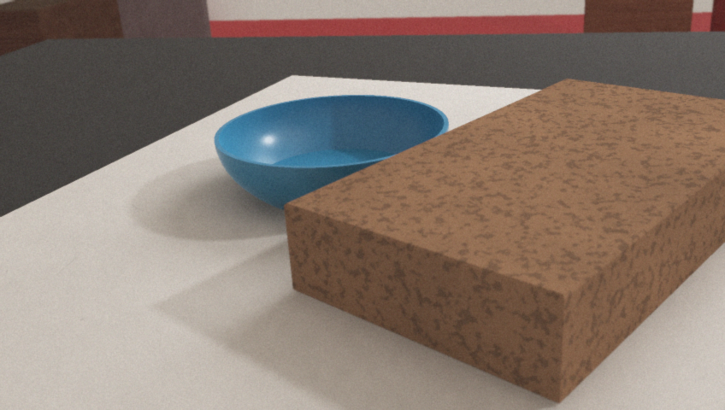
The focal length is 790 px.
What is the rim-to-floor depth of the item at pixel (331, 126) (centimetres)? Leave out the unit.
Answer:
2.5
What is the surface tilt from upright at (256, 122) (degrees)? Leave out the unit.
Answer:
12
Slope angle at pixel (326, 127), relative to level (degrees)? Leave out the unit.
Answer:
57
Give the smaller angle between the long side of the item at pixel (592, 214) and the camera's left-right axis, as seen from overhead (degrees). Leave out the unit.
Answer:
48
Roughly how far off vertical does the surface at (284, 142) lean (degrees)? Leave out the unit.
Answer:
39
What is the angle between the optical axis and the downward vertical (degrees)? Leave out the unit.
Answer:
67
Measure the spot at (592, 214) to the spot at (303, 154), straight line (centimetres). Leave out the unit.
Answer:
19.6
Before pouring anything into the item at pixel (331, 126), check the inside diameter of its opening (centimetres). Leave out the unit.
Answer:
10.5
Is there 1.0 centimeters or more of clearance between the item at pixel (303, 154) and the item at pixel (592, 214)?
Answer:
No
